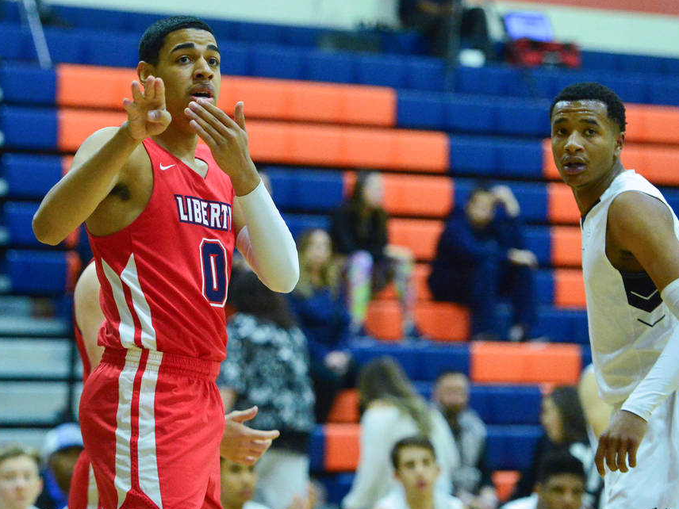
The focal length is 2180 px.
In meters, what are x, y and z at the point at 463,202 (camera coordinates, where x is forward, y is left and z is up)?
(18.56, -1.06, 0.44)

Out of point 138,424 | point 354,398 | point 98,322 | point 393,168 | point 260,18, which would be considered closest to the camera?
point 138,424

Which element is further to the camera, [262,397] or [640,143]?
[640,143]

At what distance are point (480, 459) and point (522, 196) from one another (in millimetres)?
6240

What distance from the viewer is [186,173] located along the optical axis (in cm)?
566

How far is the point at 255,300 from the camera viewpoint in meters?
11.3

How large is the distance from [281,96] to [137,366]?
13.6 metres

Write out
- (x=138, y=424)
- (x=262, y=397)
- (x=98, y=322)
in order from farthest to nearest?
(x=262, y=397), (x=98, y=322), (x=138, y=424)

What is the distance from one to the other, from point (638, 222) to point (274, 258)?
1.06 metres

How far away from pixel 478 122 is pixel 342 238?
4741 mm

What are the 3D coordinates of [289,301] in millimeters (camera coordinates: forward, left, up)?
(14048, 320, -305)

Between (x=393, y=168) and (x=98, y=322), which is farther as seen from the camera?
(x=393, y=168)

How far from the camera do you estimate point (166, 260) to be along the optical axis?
546cm

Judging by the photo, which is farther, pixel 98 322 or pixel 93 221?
pixel 98 322

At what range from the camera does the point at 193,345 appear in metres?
5.49

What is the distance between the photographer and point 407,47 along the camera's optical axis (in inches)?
864

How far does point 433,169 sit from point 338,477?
5.75 m

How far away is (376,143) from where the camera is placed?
61.4 feet

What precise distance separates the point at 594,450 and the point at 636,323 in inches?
145

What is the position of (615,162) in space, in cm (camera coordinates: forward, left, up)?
(643, -82, 27)

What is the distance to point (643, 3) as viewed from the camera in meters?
24.9

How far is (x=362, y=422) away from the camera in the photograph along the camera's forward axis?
12.2m

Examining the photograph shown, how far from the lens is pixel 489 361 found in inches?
619
